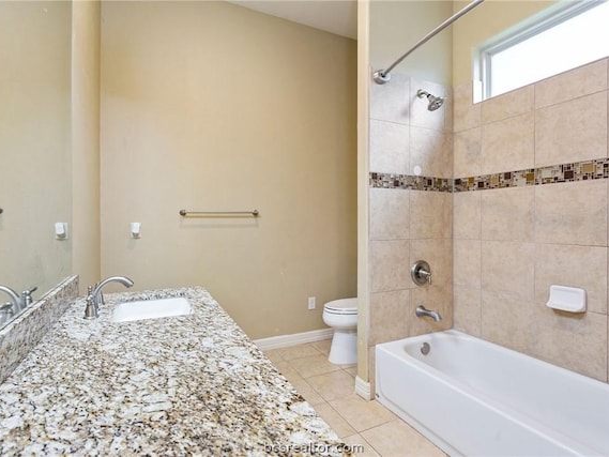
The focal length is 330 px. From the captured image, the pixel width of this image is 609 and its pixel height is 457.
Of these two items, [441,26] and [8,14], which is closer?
[8,14]

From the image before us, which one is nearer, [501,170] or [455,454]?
[455,454]

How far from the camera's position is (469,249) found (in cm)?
208

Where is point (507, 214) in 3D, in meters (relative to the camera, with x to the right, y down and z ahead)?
(1.17, -0.08, 1.85)

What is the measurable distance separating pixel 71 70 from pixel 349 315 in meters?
2.10

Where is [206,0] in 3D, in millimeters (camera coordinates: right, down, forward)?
(-725, -1685, 2442)

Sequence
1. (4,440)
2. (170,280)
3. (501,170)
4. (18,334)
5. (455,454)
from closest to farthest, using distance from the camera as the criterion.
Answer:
1. (4,440)
2. (18,334)
3. (455,454)
4. (501,170)
5. (170,280)

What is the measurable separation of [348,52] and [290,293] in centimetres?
222

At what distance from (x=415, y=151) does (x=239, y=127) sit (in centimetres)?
134

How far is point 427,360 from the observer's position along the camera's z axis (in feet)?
6.52

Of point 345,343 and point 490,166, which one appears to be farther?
point 345,343

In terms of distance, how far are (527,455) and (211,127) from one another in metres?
2.52

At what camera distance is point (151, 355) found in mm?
884

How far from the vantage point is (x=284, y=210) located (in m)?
2.72

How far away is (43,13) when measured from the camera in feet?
3.73

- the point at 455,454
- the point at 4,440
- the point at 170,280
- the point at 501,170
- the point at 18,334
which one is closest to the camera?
the point at 4,440

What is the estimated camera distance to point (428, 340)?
6.61 feet

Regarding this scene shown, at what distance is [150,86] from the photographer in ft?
7.49

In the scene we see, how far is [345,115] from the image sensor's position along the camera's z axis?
9.71 ft

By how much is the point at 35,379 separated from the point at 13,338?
129 millimetres

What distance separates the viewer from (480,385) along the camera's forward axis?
1847mm

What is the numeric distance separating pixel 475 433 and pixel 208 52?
2.80m

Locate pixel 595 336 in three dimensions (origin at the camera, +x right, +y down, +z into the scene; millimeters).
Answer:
(1349, 501, 1477)
